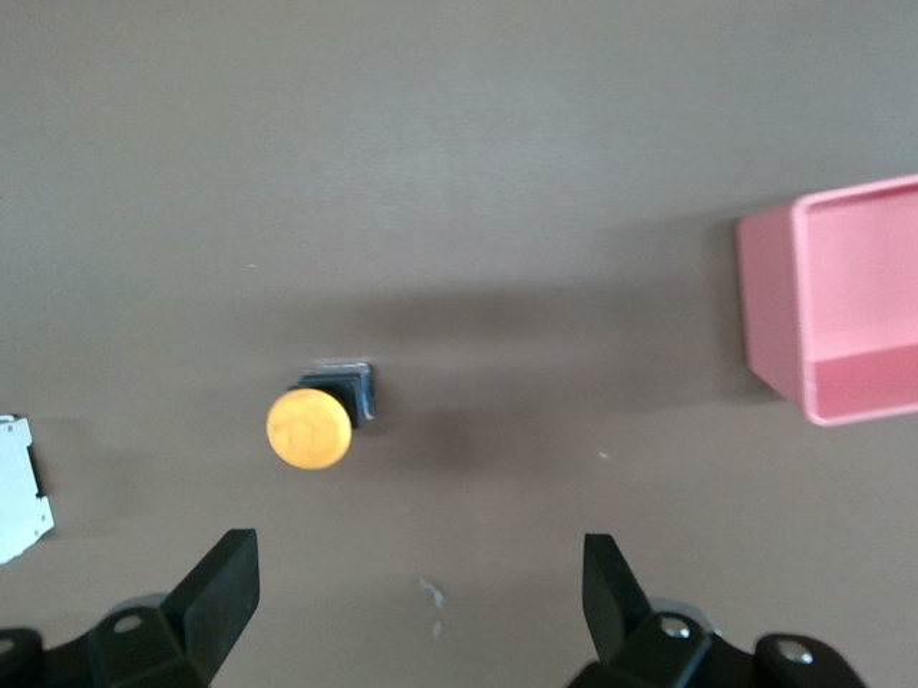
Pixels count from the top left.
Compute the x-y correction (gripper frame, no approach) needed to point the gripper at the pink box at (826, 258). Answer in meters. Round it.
0.22 to the right, then 0.09 up

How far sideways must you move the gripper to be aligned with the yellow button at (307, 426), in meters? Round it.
0.06 to the left

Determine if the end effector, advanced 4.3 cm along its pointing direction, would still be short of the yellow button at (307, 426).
yes

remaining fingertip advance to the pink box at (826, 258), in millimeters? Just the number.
165

